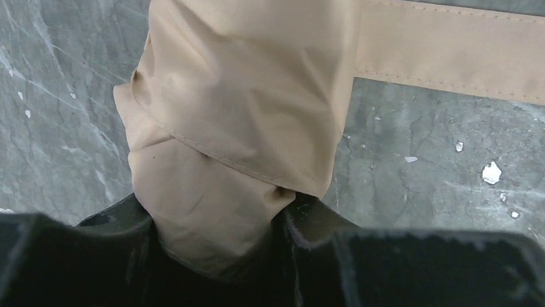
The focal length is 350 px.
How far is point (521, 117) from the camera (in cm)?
12.3
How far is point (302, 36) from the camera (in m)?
0.081
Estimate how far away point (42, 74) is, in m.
0.184
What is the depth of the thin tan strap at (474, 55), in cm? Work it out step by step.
Actual size ≈ 3.0 cm
Edges: (470, 95), (480, 10)
Size in the image = sqrt((480 - 470)^2 + (95 - 10)^2) = 86 px
Depth = focal length * actual size / size in the image = 350 * 3.0 / 86 = 12.2 cm
